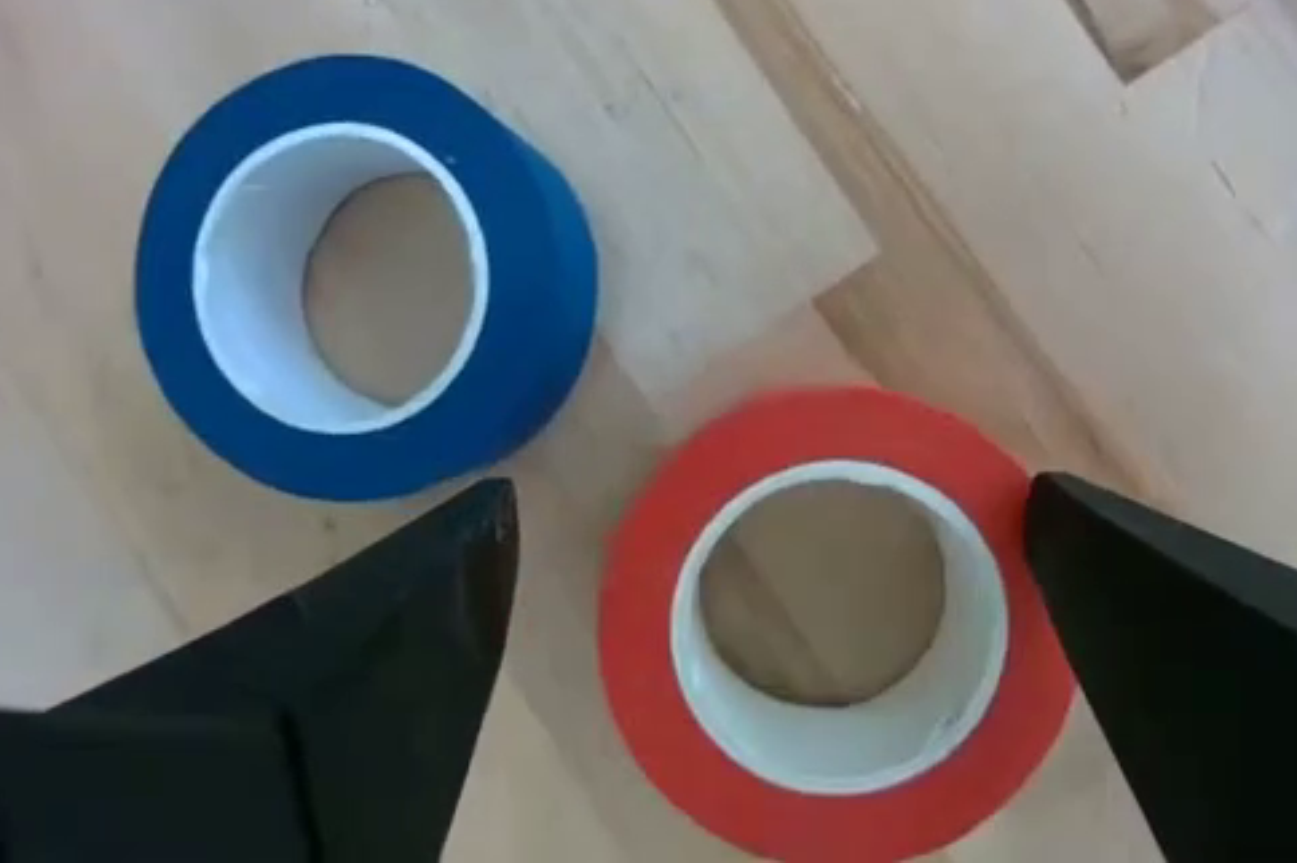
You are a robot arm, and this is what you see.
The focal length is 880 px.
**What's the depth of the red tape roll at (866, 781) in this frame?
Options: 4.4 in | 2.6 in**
4.4 in

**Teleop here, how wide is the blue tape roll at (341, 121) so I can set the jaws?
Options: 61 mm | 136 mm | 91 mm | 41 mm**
61 mm

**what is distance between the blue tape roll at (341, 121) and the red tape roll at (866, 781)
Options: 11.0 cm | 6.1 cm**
11.0 cm

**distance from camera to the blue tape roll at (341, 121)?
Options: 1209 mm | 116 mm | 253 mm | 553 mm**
116 mm

